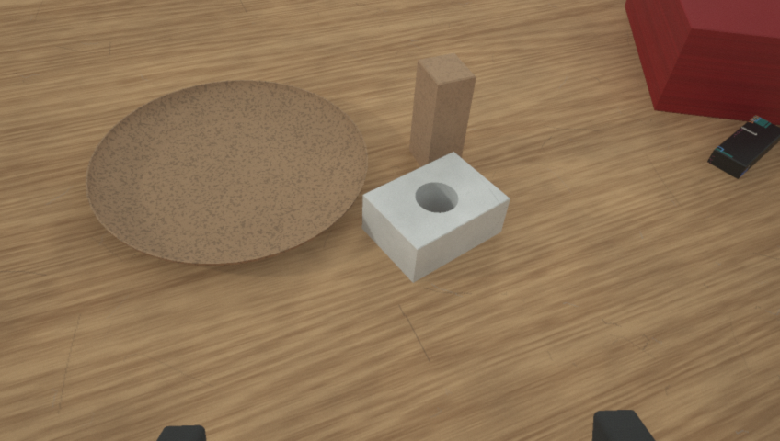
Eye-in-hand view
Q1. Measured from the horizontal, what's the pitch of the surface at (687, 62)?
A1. 90°

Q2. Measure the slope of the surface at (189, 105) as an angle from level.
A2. 25°

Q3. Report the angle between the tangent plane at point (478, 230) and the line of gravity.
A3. 0°

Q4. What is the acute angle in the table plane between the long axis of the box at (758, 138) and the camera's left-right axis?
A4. 42°

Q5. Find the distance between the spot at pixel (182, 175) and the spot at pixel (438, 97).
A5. 17.7 cm

